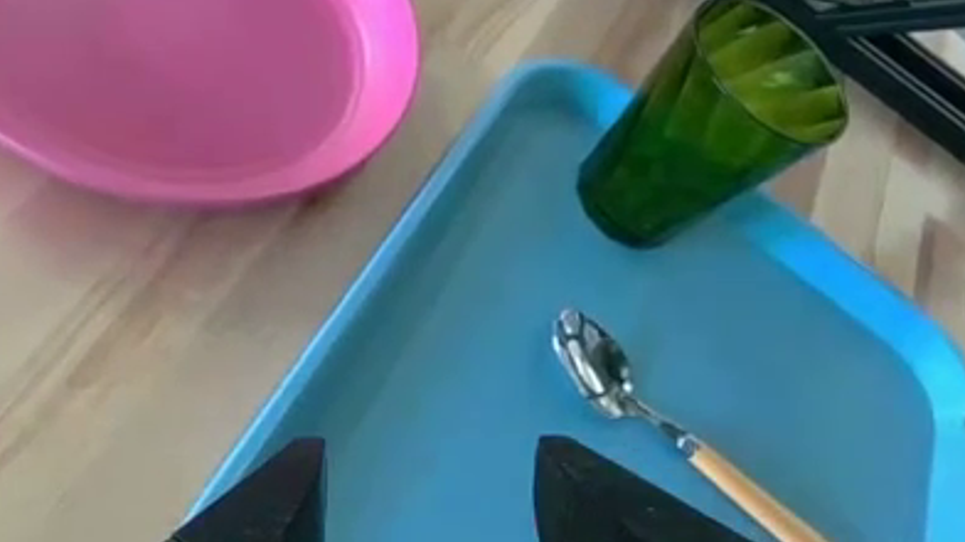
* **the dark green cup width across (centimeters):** 7.4
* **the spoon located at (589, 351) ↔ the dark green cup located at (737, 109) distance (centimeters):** 12.9
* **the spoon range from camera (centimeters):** 39.6
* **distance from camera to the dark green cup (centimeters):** 36.0
